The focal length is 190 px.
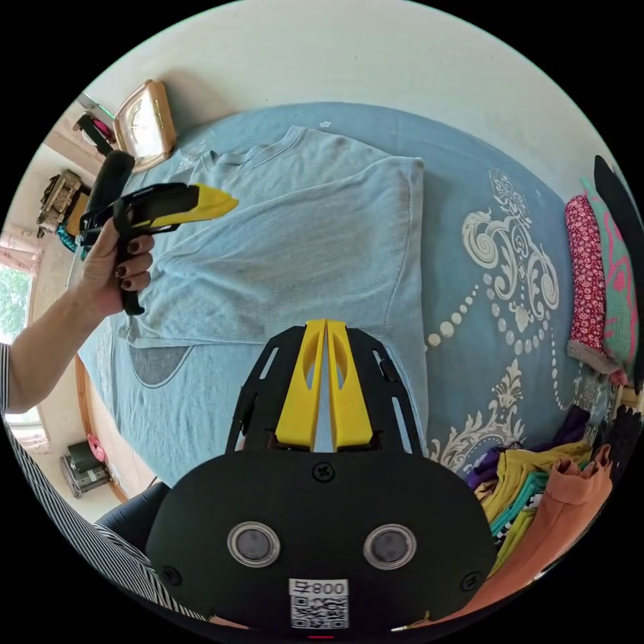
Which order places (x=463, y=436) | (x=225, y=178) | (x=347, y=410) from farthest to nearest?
1. (x=225, y=178)
2. (x=463, y=436)
3. (x=347, y=410)

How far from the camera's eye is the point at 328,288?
0.825 ft

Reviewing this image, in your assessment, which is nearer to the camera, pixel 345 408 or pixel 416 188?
pixel 345 408

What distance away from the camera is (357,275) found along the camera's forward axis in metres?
0.246

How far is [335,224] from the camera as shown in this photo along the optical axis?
25.3 centimetres

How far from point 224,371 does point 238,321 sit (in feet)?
0.274

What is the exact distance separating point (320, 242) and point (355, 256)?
0.179 feet

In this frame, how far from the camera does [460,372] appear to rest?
0.731ft

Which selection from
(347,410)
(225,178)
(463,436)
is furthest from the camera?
(225,178)

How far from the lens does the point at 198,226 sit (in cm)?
28.5

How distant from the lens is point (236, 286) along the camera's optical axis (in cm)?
27.2

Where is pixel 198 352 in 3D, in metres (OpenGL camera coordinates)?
(-0.219, -0.045, -0.281)

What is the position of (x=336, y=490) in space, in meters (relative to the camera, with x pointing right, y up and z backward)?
(0.003, -0.045, -0.040)

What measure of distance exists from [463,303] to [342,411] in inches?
10.28

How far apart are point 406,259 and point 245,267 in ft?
0.781

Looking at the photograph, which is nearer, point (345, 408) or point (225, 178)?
point (345, 408)

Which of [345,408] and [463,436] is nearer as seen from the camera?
[345,408]

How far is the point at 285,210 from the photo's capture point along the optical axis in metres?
0.264

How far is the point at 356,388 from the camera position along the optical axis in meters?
0.076

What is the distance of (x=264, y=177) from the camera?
10.96 inches

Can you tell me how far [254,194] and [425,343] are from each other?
1.230ft

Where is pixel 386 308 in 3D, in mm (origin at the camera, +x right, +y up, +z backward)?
(80, 24, -240)

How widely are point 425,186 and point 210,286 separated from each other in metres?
0.408
